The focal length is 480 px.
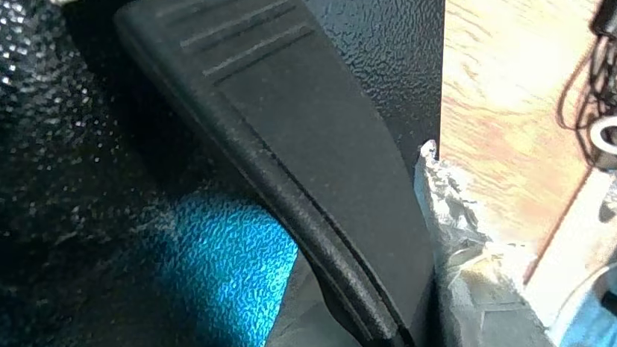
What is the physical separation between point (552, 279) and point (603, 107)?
0.302 meters

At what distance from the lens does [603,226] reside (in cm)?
80.2

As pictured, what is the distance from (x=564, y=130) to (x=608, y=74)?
0.323ft

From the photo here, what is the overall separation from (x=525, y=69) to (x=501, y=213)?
0.670 feet

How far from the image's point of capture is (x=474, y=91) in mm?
589

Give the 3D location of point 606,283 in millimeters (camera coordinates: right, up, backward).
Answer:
(565, -210, -865)

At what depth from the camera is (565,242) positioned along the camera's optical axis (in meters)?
0.782

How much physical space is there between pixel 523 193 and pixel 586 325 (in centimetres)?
39.6

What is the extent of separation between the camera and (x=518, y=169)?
0.674 m

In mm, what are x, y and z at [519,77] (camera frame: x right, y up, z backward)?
(276, 126, -620)

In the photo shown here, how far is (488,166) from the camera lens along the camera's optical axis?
64.1 centimetres

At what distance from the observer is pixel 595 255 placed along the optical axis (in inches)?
32.39

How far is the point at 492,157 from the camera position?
0.640 metres

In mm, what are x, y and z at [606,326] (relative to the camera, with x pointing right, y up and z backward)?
(607, -312, -923)

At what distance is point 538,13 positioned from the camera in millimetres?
600

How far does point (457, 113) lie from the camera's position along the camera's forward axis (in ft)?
1.925
